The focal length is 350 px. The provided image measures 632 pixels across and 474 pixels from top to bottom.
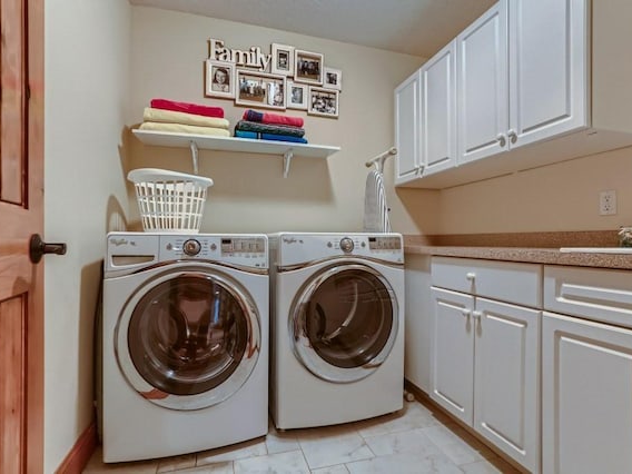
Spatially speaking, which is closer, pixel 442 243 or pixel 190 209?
pixel 190 209

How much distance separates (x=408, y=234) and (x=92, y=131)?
202 cm

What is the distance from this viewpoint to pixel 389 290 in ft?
5.96

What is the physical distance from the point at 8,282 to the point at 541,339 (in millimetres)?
1552

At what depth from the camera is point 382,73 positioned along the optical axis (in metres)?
2.57

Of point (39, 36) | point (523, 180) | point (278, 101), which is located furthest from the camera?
point (278, 101)

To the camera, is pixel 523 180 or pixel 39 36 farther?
pixel 523 180

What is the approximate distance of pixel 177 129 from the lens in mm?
1938

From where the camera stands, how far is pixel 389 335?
1.82 meters

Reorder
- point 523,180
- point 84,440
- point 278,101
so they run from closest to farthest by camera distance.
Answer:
point 84,440, point 523,180, point 278,101

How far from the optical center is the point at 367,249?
5.84ft

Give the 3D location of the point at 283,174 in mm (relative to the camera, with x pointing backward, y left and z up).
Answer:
(-2359, 219, 421)

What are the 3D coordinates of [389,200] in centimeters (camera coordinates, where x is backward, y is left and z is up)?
(-258, -55, 27)

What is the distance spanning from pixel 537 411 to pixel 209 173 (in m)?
2.05

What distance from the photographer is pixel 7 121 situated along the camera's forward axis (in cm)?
76

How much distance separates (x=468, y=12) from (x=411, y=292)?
5.61 ft

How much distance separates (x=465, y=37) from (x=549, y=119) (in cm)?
74

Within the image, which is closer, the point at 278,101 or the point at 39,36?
the point at 39,36

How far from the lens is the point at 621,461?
3.24 ft

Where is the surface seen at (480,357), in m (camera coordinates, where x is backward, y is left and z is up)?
(-1.51, -0.71, -0.52)

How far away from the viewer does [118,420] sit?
145cm

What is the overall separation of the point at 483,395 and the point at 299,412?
0.83 metres

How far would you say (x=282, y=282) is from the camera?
65.4 inches
